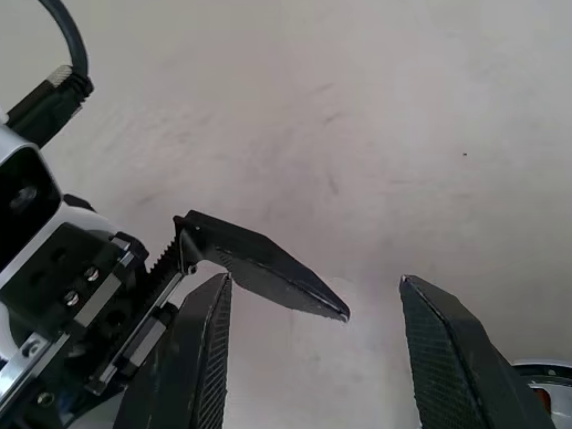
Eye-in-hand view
How far away does the spot at pixel 189,103 sit from the point where this was shot?
28.7 cm
Find the depth of the spot at pixel 196,216.
16.1 cm
Where along the depth axis is the spot at pixel 143,136, counting from the camera?
29.1 cm
Next: the spot at pixel 198,422 or the spot at pixel 82,258, which is closer to the camera?
the spot at pixel 198,422
